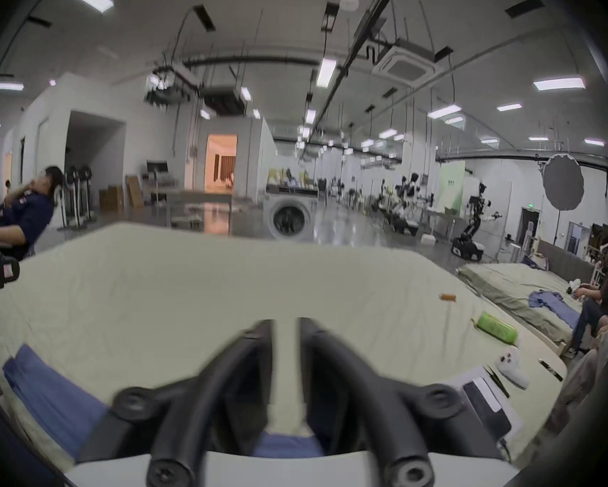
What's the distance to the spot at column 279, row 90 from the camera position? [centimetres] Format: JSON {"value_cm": 724}
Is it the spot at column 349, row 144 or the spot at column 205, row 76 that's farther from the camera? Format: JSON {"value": "spot at column 349, row 144"}
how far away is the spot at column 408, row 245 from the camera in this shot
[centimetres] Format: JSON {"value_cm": 372}
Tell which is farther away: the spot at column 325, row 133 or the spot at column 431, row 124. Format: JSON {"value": "spot at column 325, row 133"}
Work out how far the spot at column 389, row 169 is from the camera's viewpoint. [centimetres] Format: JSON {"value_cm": 776}
